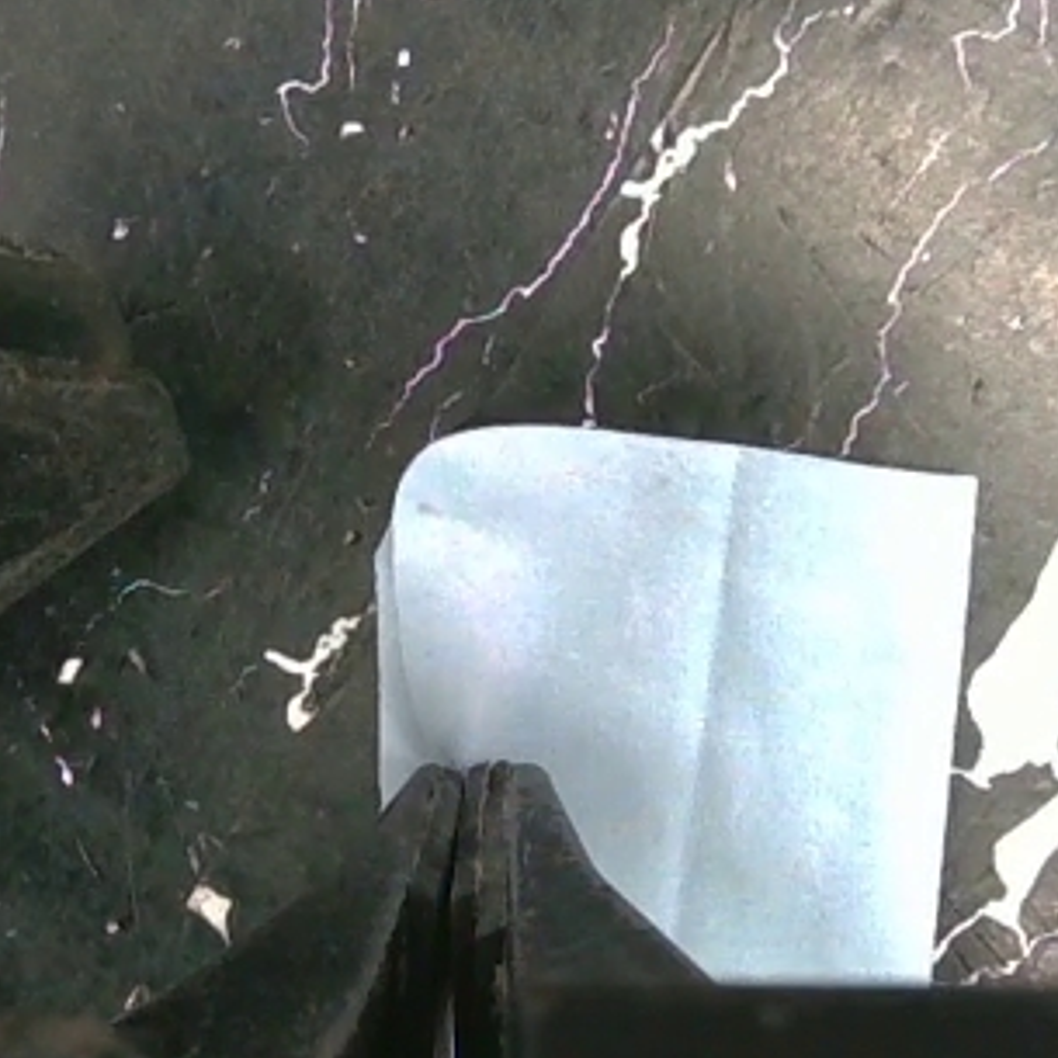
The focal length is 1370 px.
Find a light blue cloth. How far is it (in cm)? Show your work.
Location: (719, 685)
Opposite edges: (384, 675), (953, 734)
Size in the image = √((953 - 384)² + (734 - 675)²) = 572 px
Real size ≈ 6.4 cm
Distance = focal length · real size / size in the image = 1370 · 6.4 / 572 = 15.3 cm
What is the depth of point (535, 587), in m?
0.151
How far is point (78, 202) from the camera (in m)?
0.155
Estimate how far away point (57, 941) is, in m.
0.175
